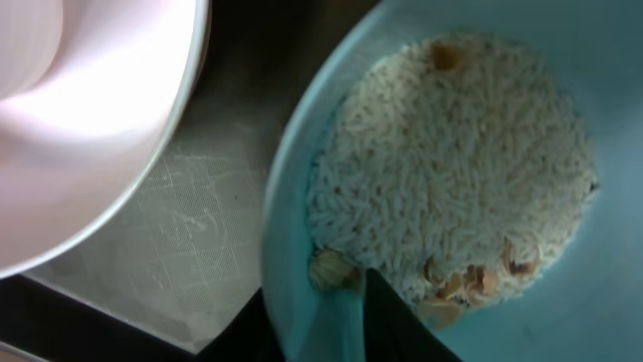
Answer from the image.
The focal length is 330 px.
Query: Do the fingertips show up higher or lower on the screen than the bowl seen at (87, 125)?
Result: lower
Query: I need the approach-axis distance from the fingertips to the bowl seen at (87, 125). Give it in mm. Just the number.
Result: 22
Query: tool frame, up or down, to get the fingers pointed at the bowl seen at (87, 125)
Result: up
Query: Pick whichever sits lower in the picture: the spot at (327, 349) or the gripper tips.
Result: the spot at (327, 349)
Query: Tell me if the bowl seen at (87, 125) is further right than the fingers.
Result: no
